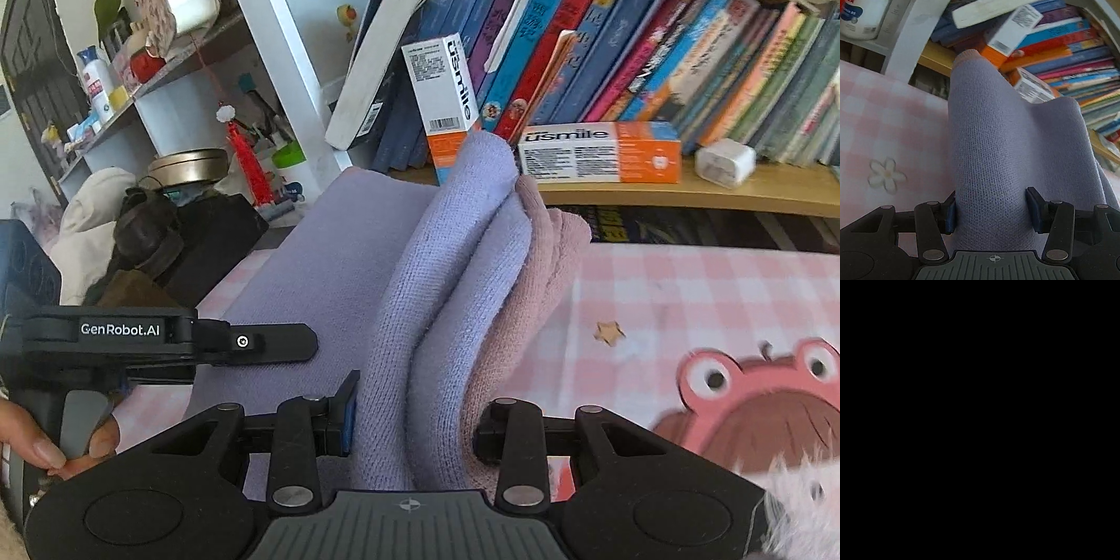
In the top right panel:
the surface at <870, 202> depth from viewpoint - 0.16 m
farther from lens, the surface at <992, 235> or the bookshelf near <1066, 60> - The bookshelf near <1066, 60>
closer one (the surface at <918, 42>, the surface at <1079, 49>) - The surface at <918, 42>
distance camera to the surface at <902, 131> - 0.23 m
